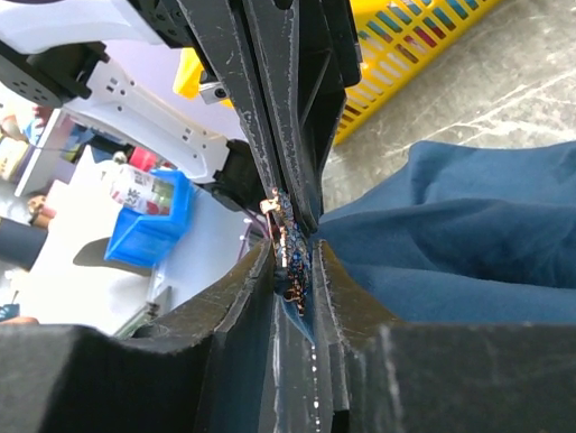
(1) Can you tell how far the spot at (296, 10) is from the camera? A rough figure will do. Don't use digits.
Solution: one hundred forty-three millimetres
(2) Quick one: depth of the spot at (369, 312)? A rough figure will do. Don't use digits.
Solution: eighty-five millimetres
(3) Please verify whether the lens is less than 3300 millimetres from the spot at (99, 141). (yes/no)
Solution: yes
(4) Based on this photo, what's the distance between the spot at (66, 182) and the spot at (99, 141)? A rough figure will do. Don't use digits.
Solution: one thousand five hundred twenty-nine millimetres
(5) camera to the spot at (223, 375) distance pls
A rough figure will do. Don't use digits.
Solution: sixty-four millimetres
(6) Order the spot at (66, 182) and the spot at (550, 426) by distance to the camera: which is closest?
Solution: the spot at (550, 426)
(7) How far off is the spot at (555, 136) from whoever took this picture? A rough figure will do. Don't use digits.
Solution: three hundred sixty-five millimetres
